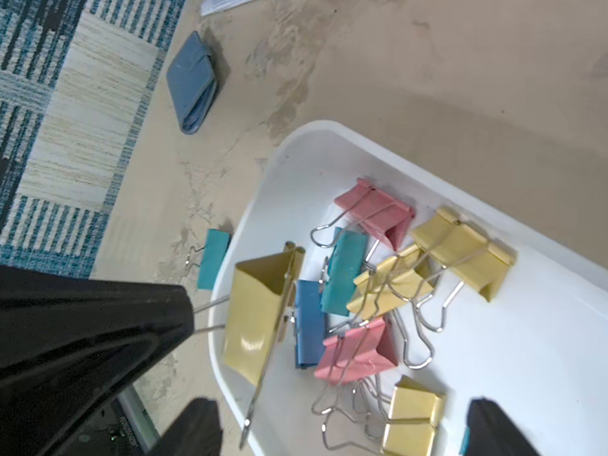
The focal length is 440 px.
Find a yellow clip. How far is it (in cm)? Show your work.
Location: (459, 246)
Endpoints: (428, 221), (502, 279)
Apparent size = sqrt((502 - 428)^2 + (279 - 221)^2) = 94 px
True size ≈ 4.9 cm
Depth = focal length * true size / apparent size = 440 * 4.9 / 94 = 22.9 cm
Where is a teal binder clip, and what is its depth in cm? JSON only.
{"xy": [350, 243], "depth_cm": 28.6}
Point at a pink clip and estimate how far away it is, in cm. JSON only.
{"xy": [359, 354], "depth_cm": 25.5}
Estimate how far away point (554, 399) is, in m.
0.202
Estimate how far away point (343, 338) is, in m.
0.280
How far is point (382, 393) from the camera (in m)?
0.262
